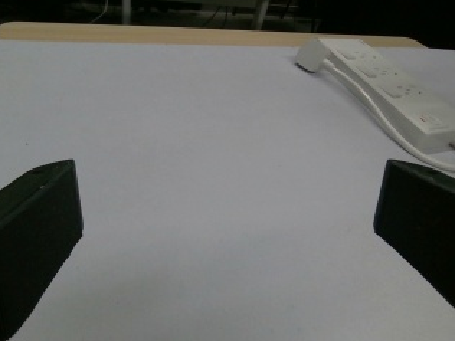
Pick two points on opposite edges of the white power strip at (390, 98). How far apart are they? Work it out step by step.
True size: about 21.0 cm
Endpoints: (312, 40), (451, 145)
Size in the image = sqrt((451 - 312)^2 + (145 - 40)^2) = 174 px
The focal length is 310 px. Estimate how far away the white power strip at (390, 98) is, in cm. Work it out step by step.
Depth = focal length * true size / size in the image = 310 * 21.0 / 174 = 37.4 cm
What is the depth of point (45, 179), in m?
0.075
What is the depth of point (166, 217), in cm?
22.0
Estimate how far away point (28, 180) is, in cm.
7.4
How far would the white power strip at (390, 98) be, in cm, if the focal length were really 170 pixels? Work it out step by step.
Depth = focal length * true size / size in the image = 170 * 21.0 / 174 = 20.5 cm
